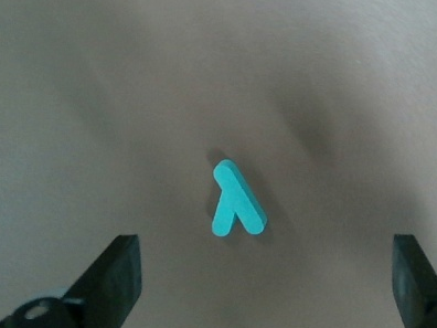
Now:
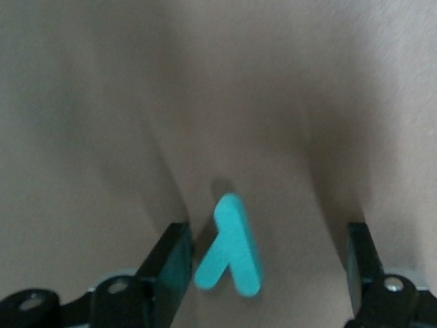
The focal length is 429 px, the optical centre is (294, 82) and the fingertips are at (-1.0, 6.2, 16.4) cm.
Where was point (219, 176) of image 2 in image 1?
[210, 145]
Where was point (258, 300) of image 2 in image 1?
[267, 234]
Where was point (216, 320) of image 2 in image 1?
[236, 256]
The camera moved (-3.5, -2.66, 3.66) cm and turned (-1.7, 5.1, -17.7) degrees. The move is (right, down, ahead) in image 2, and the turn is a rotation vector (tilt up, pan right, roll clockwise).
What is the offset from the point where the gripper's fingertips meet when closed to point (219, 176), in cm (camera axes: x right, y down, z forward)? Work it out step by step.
In image 1: (210, 145)
Lens distortion: small
Without the rotation = (210, 145) rotated by (1.7, -5.1, 17.7) degrees = (157, 99)
Disparity in y = 99 - 176 = -77 px
Pixels from centre = 99 - 82 = 17 px
Depth = (focal length × move down - pixels from centre × move ahead) / disparity = (429 × (-2.66) - 17 × 3.66) / (-77) = (-1141.14 - 62.22) / (-77) = -1203.36 / (-77) = 15.6 cm
Right of the camera = (x - centre x) × depth / focal length = (219 - 294) × 15.6 / 429 = -2.7 cm
Down from the camera = (y - centre y) × depth / focal length = (176 - 82) × 15.6 / 429 = 3.4 cm
From the fingertips = (right, down, depth) - fingertips = (-2.7, 3.4, 15.6) - (-1.0, 6.2, 16.4) = (-1.7, -2.8, -0.8) cm
Between the fingers? no
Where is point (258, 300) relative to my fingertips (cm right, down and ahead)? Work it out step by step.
In image 1: (267, 234)
Lens distortion: small
Without the rotation = (267, 234) rotated by (1.7, -5.1, 17.7) degrees = (186, 201)
Disparity in y = 201 - 300 = -99 px
Pixels from centre = 201 - 82 = 119 px
Depth = (focal length × move down - pixels from centre × move ahead) / disparity = (429 × (-2.66) - 119 × 3.66) / (-99) = (-1141.14 - 435.54) / (-99) = -1576.68 / (-99) = 15.9 cm
Right of the camera = (x - centre x) × depth / focal length = (258 - 294) × 15.9 / 429 = -1.3 cm
Down from the camera = (y - centre y) × depth / focal length = (300 - 82) × 15.9 / 429 = 8.1 cm
From the fingertips = (right, down, depth) - fingertips = (-1.3, 8.1, 15.9) - (-1.0, 6.2, 16.4) = (-0.3, 1.9, -0.5) cm
Between the fingers? no
